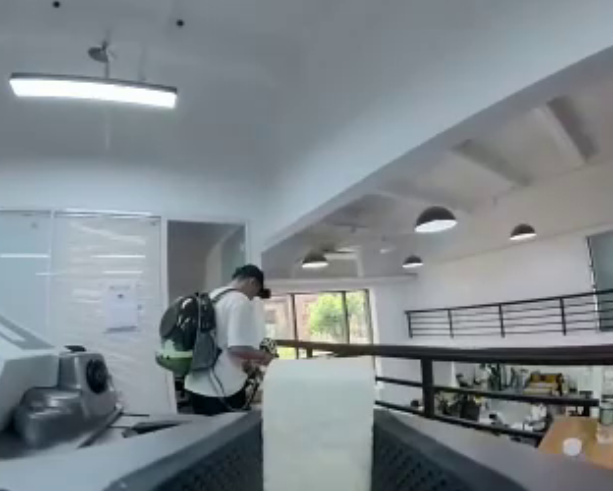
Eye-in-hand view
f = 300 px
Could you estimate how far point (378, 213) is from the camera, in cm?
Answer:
About 653.6 cm from the camera.
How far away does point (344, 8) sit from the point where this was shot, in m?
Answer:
I'd estimate 2.216 m.
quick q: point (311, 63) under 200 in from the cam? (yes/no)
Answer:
Yes
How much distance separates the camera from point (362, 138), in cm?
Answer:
It's 203.2 cm away.
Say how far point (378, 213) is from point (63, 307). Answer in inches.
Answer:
230.9 in
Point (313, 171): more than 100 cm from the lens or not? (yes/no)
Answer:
Yes
